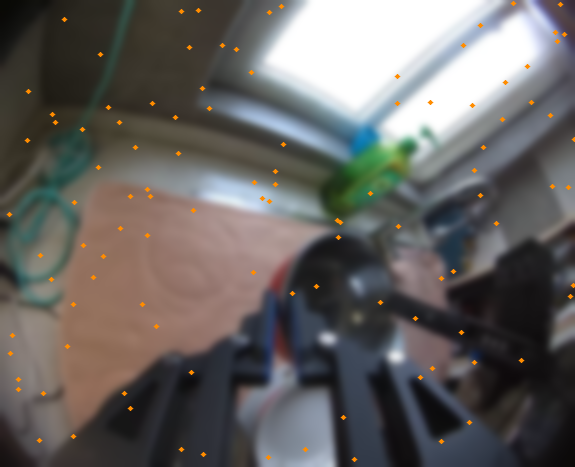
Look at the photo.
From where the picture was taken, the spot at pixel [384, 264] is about 16.4 cm away.
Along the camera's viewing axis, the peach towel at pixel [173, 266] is 23.9 cm out.
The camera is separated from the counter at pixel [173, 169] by 32.6 cm.
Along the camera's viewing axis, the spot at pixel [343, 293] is 17.6 cm out.
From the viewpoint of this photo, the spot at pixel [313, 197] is 47.9 cm away.
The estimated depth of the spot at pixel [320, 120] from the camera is 46.7 cm.
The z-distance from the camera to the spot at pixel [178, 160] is 33.8 cm.
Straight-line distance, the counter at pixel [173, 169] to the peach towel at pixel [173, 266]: 18.1 cm.
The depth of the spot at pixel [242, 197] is 37.9 cm.
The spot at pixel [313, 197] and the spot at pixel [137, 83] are 42.0 cm apart.
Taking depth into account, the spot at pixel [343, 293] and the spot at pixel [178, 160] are 33.7 cm apart.
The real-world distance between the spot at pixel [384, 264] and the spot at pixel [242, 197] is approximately 28.0 cm.
